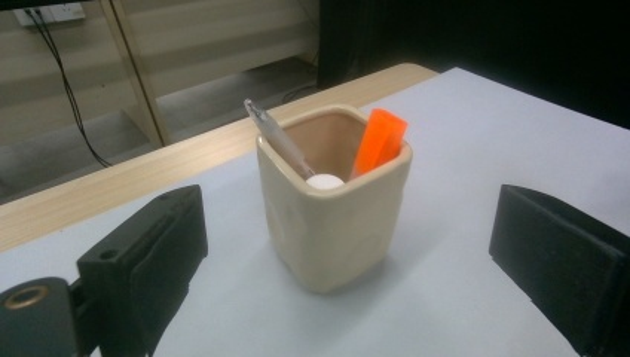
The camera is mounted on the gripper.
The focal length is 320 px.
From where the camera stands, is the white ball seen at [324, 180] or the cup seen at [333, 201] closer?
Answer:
the cup
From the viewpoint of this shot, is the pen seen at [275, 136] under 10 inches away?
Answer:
yes
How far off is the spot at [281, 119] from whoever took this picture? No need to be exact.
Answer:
approx. 18 inches
